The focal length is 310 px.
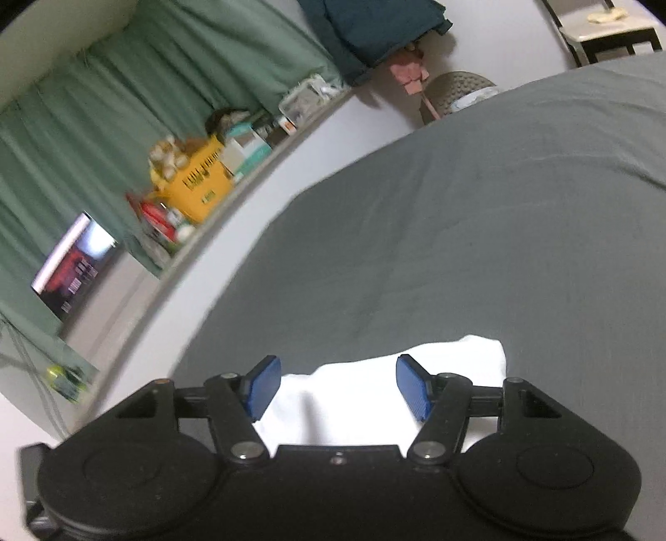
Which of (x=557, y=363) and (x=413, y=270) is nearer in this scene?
(x=557, y=363)

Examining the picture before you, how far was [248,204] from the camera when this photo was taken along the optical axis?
35.08 inches

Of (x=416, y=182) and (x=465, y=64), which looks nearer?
(x=416, y=182)

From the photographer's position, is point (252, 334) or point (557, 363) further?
point (252, 334)

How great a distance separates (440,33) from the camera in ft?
3.397

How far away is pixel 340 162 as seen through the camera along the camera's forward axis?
1183 millimetres

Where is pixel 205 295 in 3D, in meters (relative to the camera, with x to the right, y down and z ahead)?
(-0.361, 0.015, 0.775)

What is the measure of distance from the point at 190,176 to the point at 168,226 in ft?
0.746

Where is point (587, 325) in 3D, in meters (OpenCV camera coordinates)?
(0.160, 0.023, 0.152)

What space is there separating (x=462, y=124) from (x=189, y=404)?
0.575m

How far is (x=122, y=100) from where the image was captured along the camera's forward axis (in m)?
1.053

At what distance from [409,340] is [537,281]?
0.119 meters

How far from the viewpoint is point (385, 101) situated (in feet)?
4.593

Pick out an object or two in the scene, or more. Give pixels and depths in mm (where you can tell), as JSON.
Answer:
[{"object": "grey sheet", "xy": [479, 229], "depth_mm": 285}, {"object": "yellow box", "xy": [200, 179], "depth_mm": 1122}, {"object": "white garment", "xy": [354, 400]}]

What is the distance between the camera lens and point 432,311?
0.264 m

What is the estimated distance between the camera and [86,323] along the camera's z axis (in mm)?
573

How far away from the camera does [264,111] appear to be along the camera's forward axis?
4.535 feet

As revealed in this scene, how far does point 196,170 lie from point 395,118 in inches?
40.69
